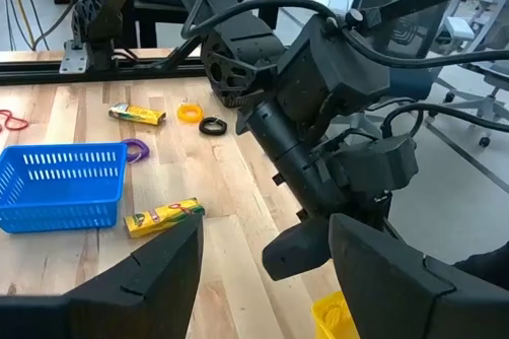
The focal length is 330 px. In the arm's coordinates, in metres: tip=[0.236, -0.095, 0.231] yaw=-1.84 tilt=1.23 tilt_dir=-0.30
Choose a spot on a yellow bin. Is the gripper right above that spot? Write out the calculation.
Yellow bin: pixel (341, 328)
Going straight down, the gripper lands: below the image
Offset right in the image ≈ 0.108 m
Offset up in the image ≈ 0.071 m
Image right, in the arm's axes = (cos(yaw), sin(yaw)) = (cos(-1.84), sin(-1.84)) = (-0.266, -0.964)
Image up, in the arm's axes = (-sin(yaw), cos(yaw)) = (0.964, -0.266)
Move = offset right × image right + offset up × image up = 0.108 × (-0.266, -0.964) + 0.071 × (0.964, -0.266) = (0.040, -0.123) m
New position = tip + move = (0.236, -0.095) + (0.040, -0.123) = (0.276, -0.218) m
Distance to move = √(0.040² + (-0.123)²) = 0.129 m
Lined up (within 0.02 m)? 0.129 ≥ 0.02, so no
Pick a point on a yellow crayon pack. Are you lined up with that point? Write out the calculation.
Yellow crayon pack: pixel (149, 221)
Going straight down, the gripper lands: below the image
Offset right in the image ≈ -0.099 m
Offset up in the image ≈ 0.193 m
Image right, in the arm's axes = (cos(yaw), sin(yaw)) = (cos(-1.84), sin(-1.84)) = (-0.266, -0.964)
Image up, in the arm's axes = (-sin(yaw), cos(yaw)) = (0.964, -0.266)
Move = offset right × image right + offset up × image up = -0.099 × (-0.266, -0.964) + 0.193 × (0.964, -0.266) = (0.212, 0.044) m
New position = tip + move = (0.236, -0.095) + (0.212, 0.044) = (0.448, -0.051) m
Distance to move = √(0.212² + 0.044²) = 0.217 m
Lined up (within 0.02 m)? 0.217 ≥ 0.02, so no
